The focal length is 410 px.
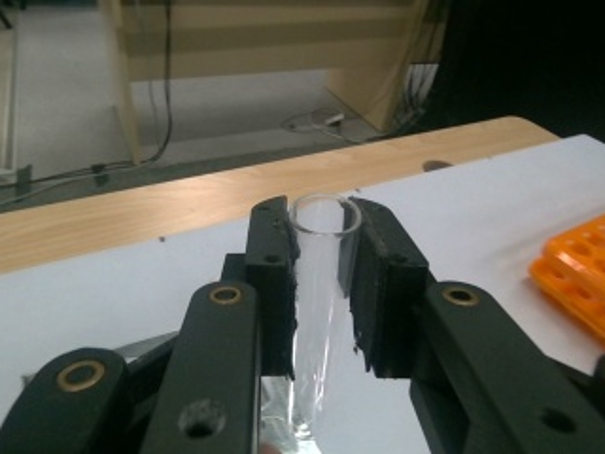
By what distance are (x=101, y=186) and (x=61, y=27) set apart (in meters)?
2.032

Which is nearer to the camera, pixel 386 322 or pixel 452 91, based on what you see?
pixel 386 322

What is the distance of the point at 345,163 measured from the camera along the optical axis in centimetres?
50.3

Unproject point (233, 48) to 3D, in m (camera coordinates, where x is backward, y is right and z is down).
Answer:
(-1.461, -0.249, -0.643)

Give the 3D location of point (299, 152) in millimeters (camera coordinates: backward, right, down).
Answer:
(-1773, -15, -321)

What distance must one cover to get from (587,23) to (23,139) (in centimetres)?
197.4

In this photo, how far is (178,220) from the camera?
38.3 cm

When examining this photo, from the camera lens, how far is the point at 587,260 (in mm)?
310

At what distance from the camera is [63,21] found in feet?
9.260

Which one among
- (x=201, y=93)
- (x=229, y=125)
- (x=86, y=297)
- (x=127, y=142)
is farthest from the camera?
(x=201, y=93)

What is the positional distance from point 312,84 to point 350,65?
65.4 centimetres

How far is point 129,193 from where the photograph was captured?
1.325ft

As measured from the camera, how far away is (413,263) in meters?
0.081

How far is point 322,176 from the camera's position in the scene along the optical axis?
0.472 meters

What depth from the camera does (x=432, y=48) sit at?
179.9 cm

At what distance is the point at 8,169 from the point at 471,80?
1688mm

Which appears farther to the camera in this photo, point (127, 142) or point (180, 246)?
point (127, 142)

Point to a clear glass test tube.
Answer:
(314,313)
